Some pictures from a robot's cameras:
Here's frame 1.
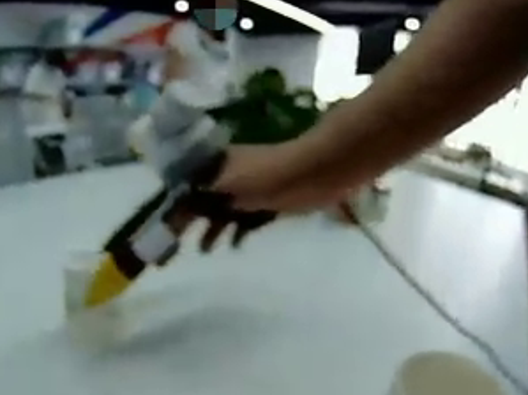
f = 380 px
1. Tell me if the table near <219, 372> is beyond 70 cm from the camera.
no
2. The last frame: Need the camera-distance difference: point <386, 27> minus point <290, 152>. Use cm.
about 178.2 cm
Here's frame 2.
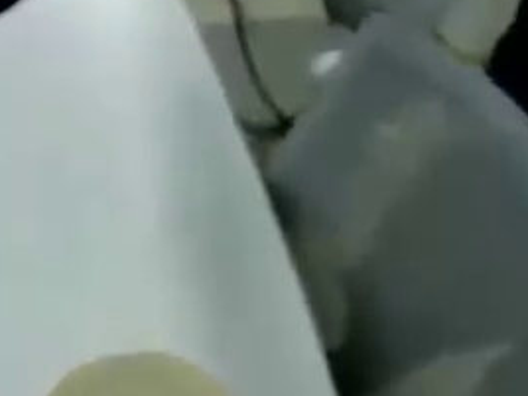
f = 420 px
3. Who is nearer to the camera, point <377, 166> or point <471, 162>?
point <471, 162>
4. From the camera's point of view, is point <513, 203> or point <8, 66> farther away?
point <8, 66>
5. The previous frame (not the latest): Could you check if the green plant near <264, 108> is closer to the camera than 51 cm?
no
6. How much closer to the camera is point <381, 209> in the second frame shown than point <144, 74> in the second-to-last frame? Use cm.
408.0 cm
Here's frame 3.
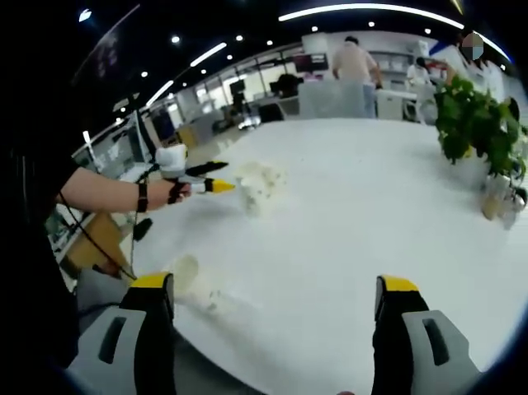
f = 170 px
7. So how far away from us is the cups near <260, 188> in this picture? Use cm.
about 38.0 cm
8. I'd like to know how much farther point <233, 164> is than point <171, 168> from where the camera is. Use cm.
about 37.6 cm
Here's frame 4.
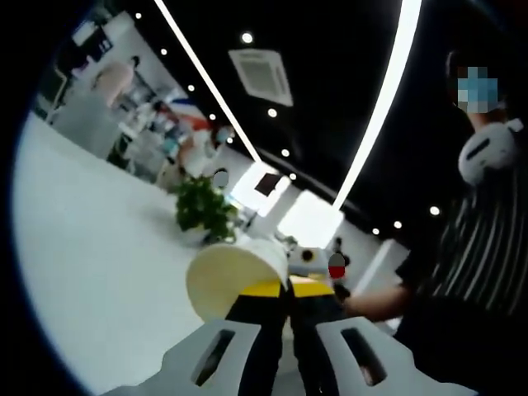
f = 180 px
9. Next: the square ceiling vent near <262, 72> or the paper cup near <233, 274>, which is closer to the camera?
the paper cup
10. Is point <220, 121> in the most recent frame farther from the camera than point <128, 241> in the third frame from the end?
yes
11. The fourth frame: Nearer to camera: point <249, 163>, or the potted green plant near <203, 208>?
the potted green plant near <203, 208>
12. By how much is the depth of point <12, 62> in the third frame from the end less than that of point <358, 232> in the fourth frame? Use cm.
455.8 cm
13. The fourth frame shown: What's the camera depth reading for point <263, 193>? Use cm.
about 226.0 cm
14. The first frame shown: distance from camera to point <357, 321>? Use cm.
about 42.4 cm
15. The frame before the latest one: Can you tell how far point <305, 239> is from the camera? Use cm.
about 32.3 cm
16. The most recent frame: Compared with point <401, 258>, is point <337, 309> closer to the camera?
yes
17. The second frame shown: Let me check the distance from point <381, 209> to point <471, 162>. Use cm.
about 6.9 cm
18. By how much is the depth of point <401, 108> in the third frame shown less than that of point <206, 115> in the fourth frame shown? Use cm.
313.1 cm
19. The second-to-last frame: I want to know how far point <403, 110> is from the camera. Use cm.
about 179.0 cm
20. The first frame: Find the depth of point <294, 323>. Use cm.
about 40.7 cm
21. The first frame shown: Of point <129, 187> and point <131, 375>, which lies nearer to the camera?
point <131, 375>
